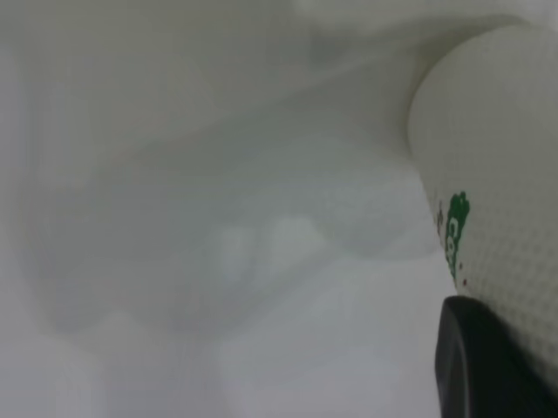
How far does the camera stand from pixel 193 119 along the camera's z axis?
0.584 feet

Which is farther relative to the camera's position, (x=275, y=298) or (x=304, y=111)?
(x=275, y=298)

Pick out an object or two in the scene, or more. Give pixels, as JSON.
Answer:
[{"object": "cup wall", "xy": [506, 174]}]

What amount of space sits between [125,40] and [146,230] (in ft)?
0.219

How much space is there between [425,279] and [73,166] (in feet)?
0.500

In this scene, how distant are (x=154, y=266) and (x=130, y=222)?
2.1 centimetres

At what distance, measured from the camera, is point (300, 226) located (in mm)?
209

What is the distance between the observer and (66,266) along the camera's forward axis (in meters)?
0.194

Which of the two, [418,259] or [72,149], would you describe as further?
[418,259]

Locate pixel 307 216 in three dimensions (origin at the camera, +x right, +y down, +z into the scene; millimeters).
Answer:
(9, 0, 208)

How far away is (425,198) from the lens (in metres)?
0.217

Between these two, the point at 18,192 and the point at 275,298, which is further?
the point at 275,298

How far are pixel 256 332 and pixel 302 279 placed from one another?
0.032 metres

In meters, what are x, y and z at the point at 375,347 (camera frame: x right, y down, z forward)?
(0.043, 0.062, 0.253)

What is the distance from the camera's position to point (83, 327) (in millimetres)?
209

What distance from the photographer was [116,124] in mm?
173

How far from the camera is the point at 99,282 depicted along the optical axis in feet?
0.658

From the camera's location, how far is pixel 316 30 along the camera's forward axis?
0.173 m
